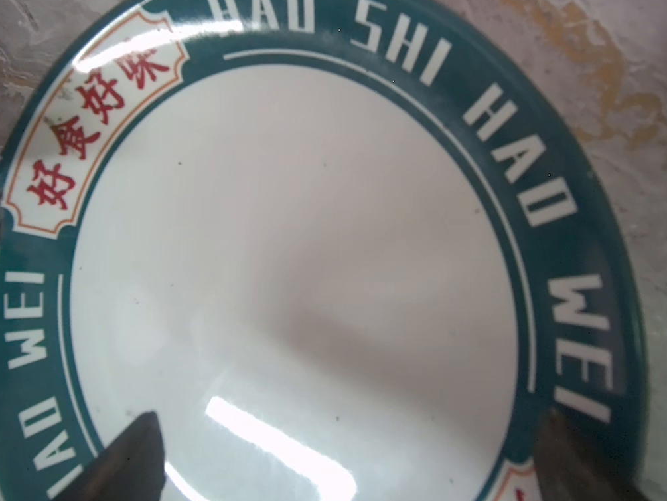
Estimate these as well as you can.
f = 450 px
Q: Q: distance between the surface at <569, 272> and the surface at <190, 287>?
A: 10.0 centimetres
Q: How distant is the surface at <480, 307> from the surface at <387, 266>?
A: 2.4 centimetres
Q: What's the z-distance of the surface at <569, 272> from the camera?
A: 9.9 centimetres
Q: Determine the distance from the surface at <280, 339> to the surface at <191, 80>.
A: 7.2 centimetres
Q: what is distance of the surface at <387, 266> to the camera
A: 11.6 centimetres
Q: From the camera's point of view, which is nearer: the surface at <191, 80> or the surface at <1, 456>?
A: The surface at <191, 80>
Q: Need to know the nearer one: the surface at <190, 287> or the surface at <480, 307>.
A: The surface at <480, 307>
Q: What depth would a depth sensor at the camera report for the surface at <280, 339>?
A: 12.7 centimetres
